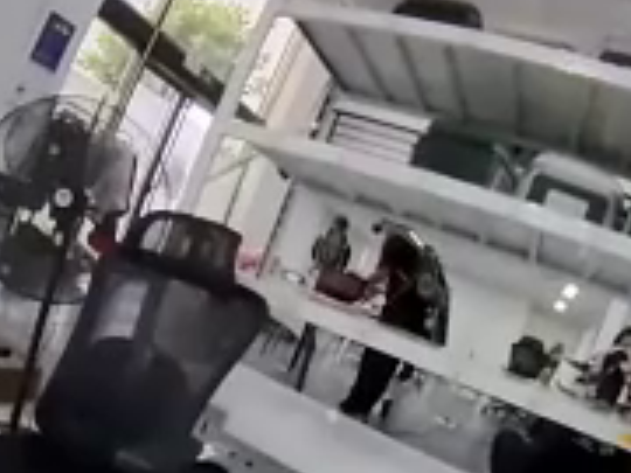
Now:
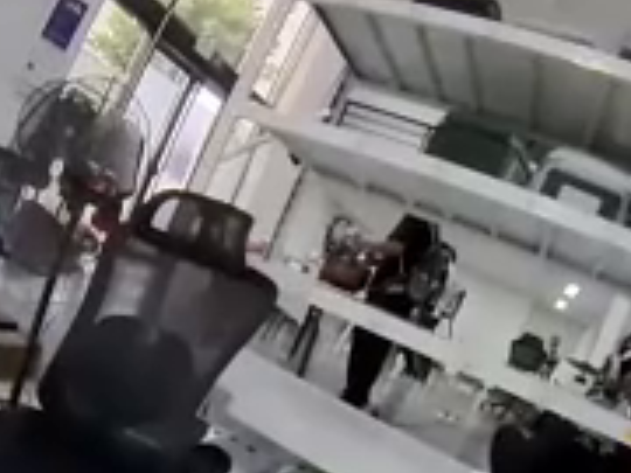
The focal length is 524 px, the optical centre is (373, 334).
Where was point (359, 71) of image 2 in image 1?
[344, 84]
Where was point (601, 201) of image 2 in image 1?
[588, 204]
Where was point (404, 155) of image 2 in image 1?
[388, 168]
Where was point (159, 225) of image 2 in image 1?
[149, 246]
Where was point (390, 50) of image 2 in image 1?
[373, 63]
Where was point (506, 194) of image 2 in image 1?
[492, 202]
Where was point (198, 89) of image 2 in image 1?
[188, 105]
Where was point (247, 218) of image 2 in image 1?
[234, 236]
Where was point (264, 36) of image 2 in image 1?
[249, 53]
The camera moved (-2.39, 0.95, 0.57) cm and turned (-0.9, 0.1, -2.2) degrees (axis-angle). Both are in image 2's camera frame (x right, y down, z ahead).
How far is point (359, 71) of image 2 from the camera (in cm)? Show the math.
In image 1: (344, 84)
Lens distortion: too large to triangulate
Depth by eye ≈ 194.3 cm
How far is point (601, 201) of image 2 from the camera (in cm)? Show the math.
In image 1: (588, 204)
Lens distortion: too large to triangulate
Depth by eye ≈ 139.5 cm
